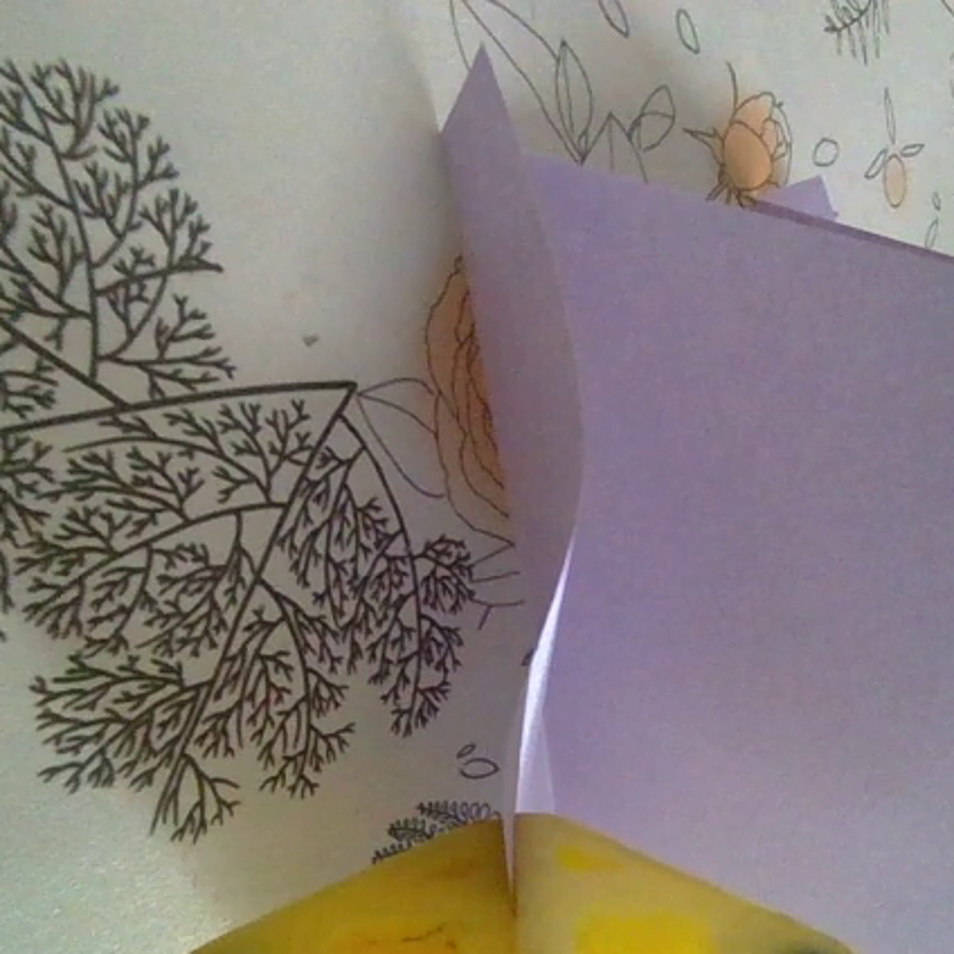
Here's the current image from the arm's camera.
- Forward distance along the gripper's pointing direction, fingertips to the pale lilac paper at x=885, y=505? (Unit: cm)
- 2.7 cm
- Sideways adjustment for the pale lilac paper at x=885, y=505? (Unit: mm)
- Right: 44 mm
